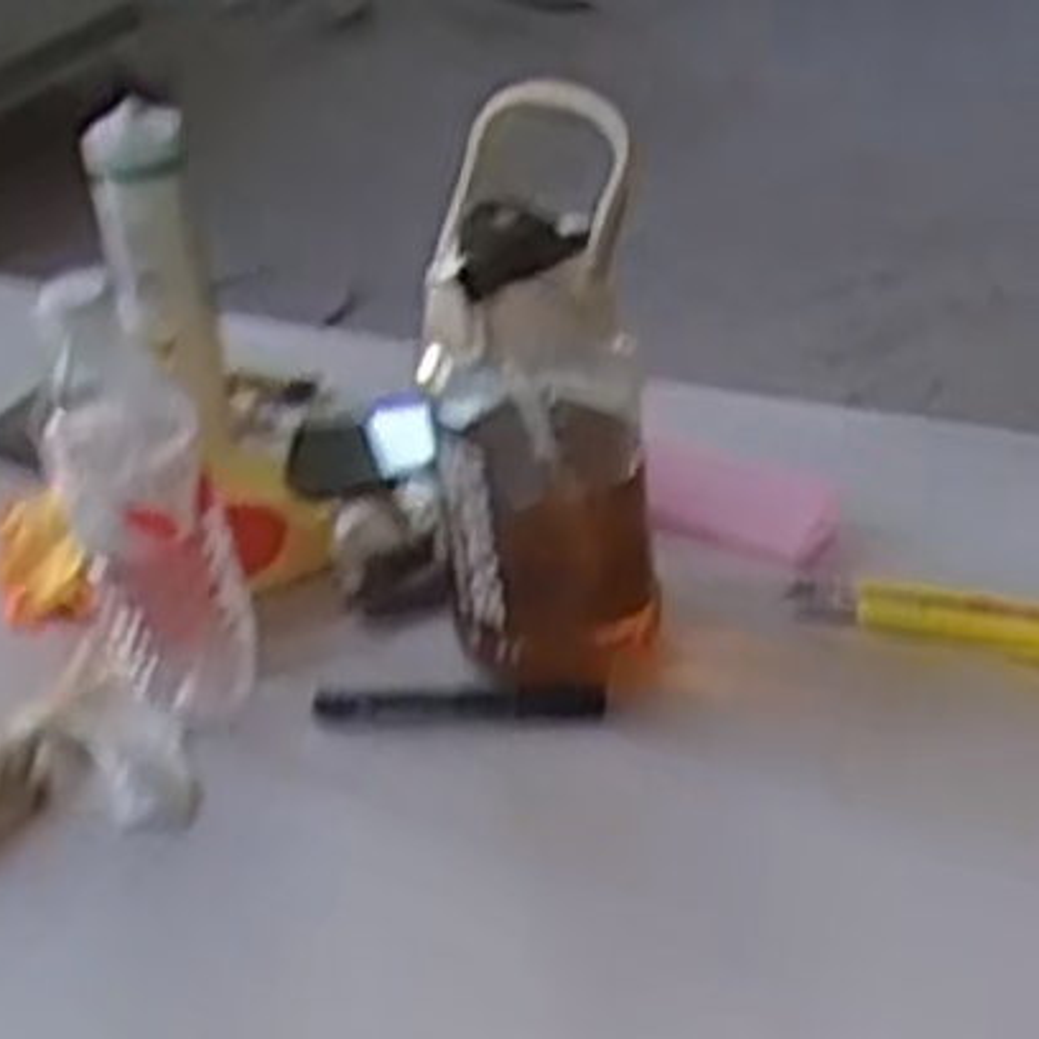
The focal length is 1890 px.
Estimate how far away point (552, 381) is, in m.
0.86
